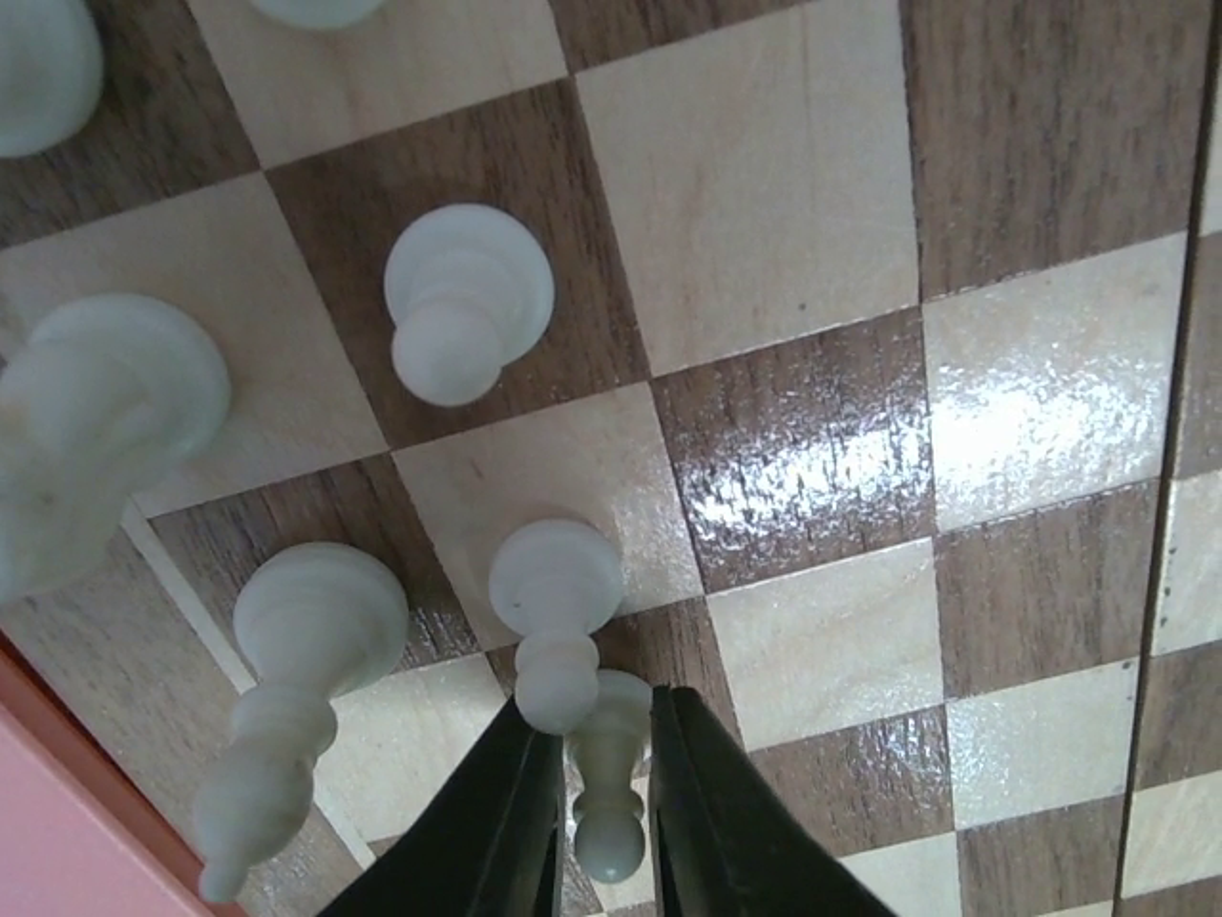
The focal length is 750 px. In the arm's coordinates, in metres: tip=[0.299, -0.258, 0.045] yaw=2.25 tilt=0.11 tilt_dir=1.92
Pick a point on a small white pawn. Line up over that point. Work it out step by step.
Small white pawn: pixel (558, 577)
Spot straight below the gripper: (609, 731)
Error right in the image ≈ -0.006 m
Error up in the image ≈ 0.025 m
Image right, in the arm's axes = (cos(yaw), sin(yaw)) = (cos(2.25), sin(2.25)) = (-0.628, 0.778)
Image up, in the arm's axes = (-sin(yaw), cos(yaw)) = (-0.778, -0.628)
Move = error right * image right + error up * image up = -0.006 * (-0.628, 0.778) + 0.025 * (-0.778, -0.628) = (-0.016, -0.020) m
Goal = tip + move = (0.299, -0.258) + (-0.016, -0.020) = (0.283, -0.278) m
Distance to move = sqrt((-0.016)^2 + (-0.020)^2) = 0.026 m
Already lined up (within 0.02 m)? 0.026 >= 0.02, so no
